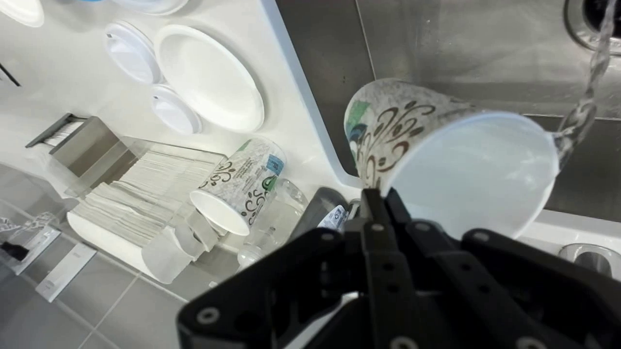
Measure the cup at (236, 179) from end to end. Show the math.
True size ~ 12.7 cm
Endpoints: (214, 223), (259, 138)
Size in the image = sqrt((259 - 214)**2 + (223 - 138)**2) = 96 px
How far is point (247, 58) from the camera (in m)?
0.369
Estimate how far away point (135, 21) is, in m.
0.413
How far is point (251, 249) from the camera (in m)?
0.485
